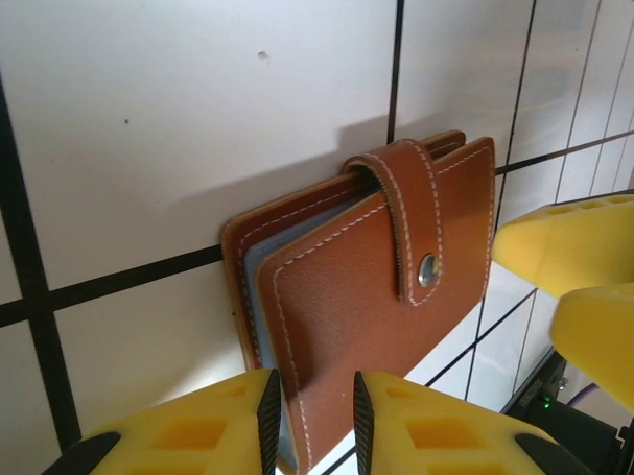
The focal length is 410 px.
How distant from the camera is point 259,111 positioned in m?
0.09

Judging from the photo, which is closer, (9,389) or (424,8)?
(9,389)

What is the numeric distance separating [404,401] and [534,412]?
35.2cm

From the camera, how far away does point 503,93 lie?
0.591 ft

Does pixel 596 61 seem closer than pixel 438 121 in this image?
No

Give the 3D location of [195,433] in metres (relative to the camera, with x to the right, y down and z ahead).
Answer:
(-0.021, 0.034, 0.071)

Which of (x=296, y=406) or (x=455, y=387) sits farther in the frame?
(x=455, y=387)

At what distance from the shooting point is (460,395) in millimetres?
242

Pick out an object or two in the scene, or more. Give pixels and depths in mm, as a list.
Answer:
- card holder (376, 288): 110 mm

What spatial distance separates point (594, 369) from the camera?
95mm

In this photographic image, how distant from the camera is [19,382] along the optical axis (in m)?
0.07

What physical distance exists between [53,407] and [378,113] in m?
0.11

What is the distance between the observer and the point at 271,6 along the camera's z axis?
8.7cm

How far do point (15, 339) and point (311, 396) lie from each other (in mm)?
62

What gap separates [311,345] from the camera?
96 millimetres

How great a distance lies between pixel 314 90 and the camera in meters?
0.10

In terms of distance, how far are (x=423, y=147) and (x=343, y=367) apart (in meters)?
0.06

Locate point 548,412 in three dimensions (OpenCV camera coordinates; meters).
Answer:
(0.199, 0.150, 0.353)
